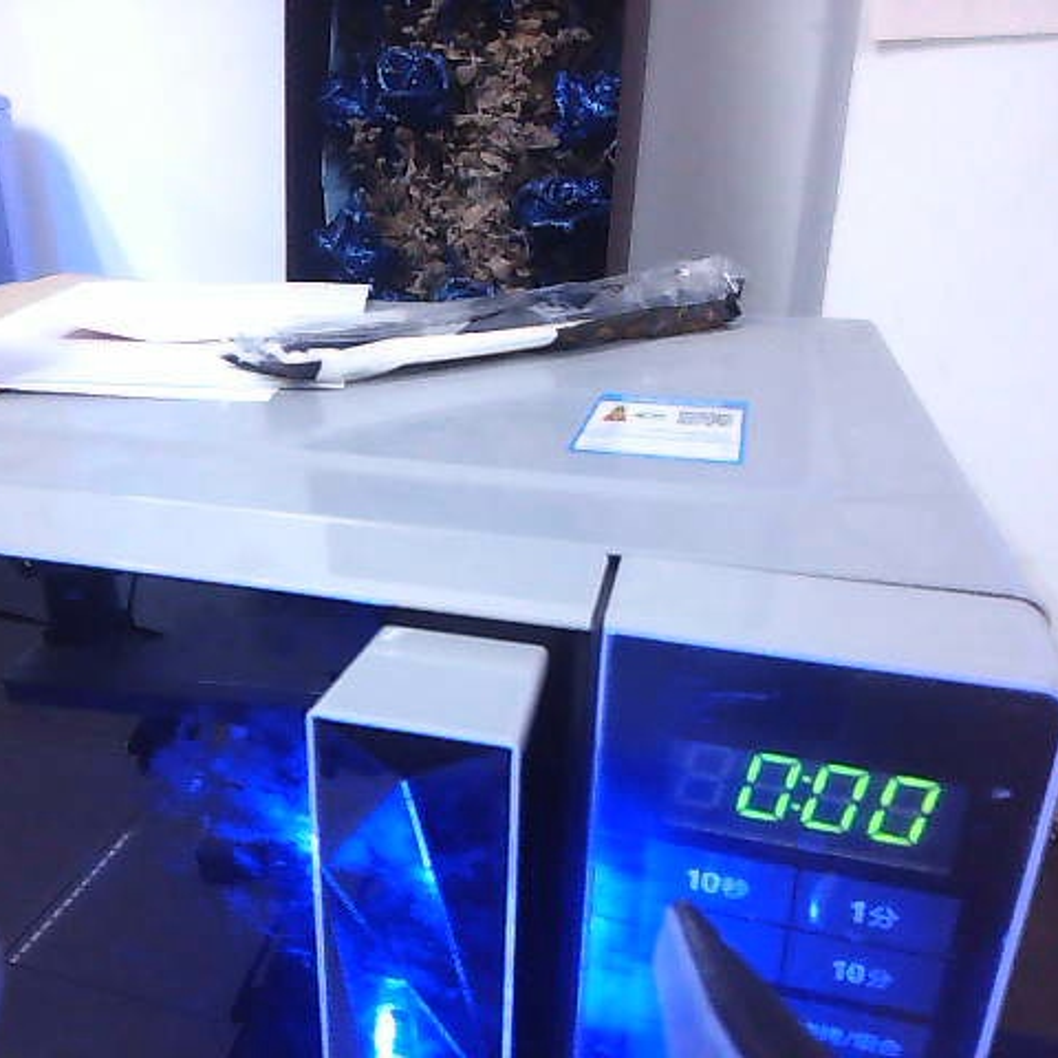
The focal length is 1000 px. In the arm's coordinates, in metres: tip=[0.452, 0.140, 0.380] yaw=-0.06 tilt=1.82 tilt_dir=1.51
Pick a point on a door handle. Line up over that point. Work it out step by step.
Door handle: at (424, 847)
Spot straight below the gripper: (336, 1053)
Gap right in the picture ≈ 0.007 m
Gap up in the picture ≈ 0.065 m
Picture right, in the arm's axes = (cos(yaw), sin(yaw)) = (cos(-0.06), sin(-0.06)) = (0.998, -0.060)
Picture up, in the arm's axes = (-sin(yaw), cos(yaw)) = (0.060, 0.998)
Move = gap right × picture right + gap up × picture up = 0.007 × (0.998, -0.060) + 0.065 × (0.060, 0.998) = (0.011, 0.064) m
Goal = tip + move = (0.452, 0.140) + (0.011, 0.064) = (0.463, 0.204) m
Distance to move = √(0.011² + 0.064²) = 0.065 m
Lined up already (within 0.02 m)? 0.065 ≥ 0.02, so no
